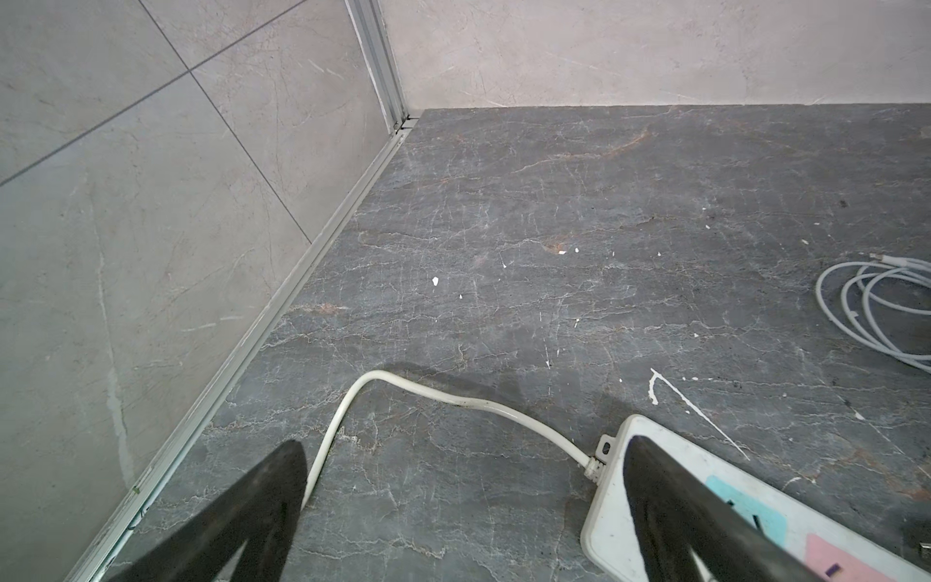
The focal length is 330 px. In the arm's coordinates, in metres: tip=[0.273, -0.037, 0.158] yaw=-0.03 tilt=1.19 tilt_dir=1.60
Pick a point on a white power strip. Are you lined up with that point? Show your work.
White power strip: at (826, 546)
Where the gripper would land if lowered straight down: (497, 526)
Gap right in the image ≈ 0.157 m
Gap up in the image ≈ -0.015 m
Image right, in the arm's axes = (cos(yaw), sin(yaw)) = (cos(-0.03), sin(-0.03)) = (1.000, -0.030)
Image up, in the arm's axes = (-sin(yaw), cos(yaw)) = (0.030, 1.000)
Move = gap right * image right + gap up * image up = 0.157 * (1.000, -0.030) + (-0.015) * (0.030, 1.000) = (0.157, -0.020) m
New position = tip + move = (0.273, -0.037) + (0.157, -0.020) = (0.430, -0.057) m
Length of the move = sqrt(0.157^2 + (-0.020)^2) = 0.158 m
Lined up (within 0.02 m)? 0.158 >= 0.02, so no
